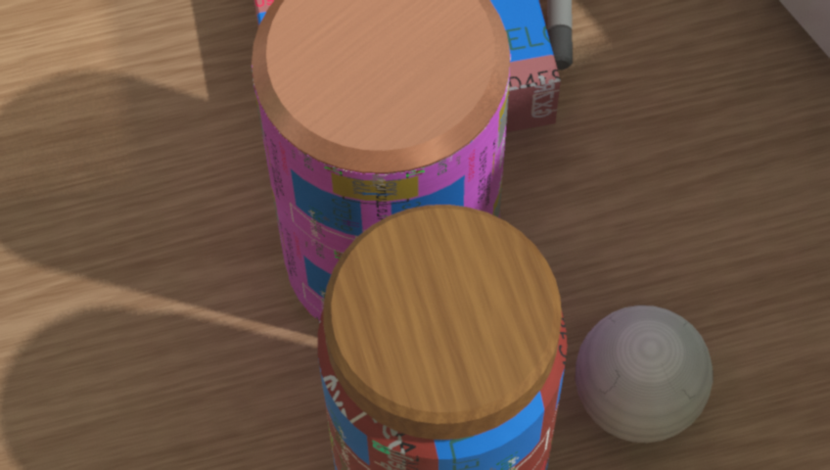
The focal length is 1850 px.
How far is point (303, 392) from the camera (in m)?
0.558
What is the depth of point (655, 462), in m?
0.548
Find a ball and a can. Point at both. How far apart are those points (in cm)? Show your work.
Ball: pixel (643, 374), depth ≈ 51.9 cm
Can: pixel (376, 118), depth ≈ 45.9 cm
Offset in the image plane ≈ 10.0 cm
Depth offset = 51.9 − 45.9 = 6.0 cm
Distance = √(offset in the image plane² + depth offset²) = √(10.0² + 6.0²) = 11.7 cm
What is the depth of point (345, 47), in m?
0.468
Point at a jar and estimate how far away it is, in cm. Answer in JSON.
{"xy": [441, 346], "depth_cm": 42.8}
